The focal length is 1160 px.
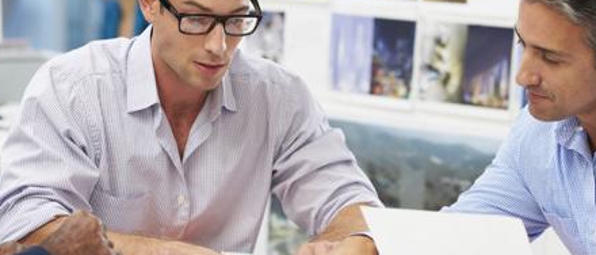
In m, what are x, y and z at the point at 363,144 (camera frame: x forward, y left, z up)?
(3.13, -0.18, -0.05)

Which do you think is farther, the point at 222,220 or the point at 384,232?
the point at 222,220

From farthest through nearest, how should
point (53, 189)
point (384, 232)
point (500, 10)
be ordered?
point (500, 10), point (53, 189), point (384, 232)

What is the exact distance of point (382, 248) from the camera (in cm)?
166

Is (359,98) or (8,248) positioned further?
(359,98)

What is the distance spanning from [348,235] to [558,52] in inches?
19.1

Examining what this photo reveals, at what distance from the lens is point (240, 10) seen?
6.64 ft

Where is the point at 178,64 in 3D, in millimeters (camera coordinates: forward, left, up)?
(2059, 214, 112)

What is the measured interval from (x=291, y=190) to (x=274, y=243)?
1.21m

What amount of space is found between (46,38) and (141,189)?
7.32m

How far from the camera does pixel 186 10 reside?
202cm

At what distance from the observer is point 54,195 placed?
1.96m

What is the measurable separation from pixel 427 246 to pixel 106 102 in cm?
73

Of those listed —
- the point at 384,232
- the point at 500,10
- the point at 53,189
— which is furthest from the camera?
the point at 500,10

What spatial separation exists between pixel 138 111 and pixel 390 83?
1058 mm

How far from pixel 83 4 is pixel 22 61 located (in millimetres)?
5766

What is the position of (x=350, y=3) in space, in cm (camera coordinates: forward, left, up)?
(304, -14, 32)

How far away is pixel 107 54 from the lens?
2.18 m

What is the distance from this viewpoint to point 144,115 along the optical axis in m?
2.10

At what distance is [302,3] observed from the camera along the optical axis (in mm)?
3150

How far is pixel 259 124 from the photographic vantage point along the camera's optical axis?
2214 mm

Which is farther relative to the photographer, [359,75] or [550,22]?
[359,75]

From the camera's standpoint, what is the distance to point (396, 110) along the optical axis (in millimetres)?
3001
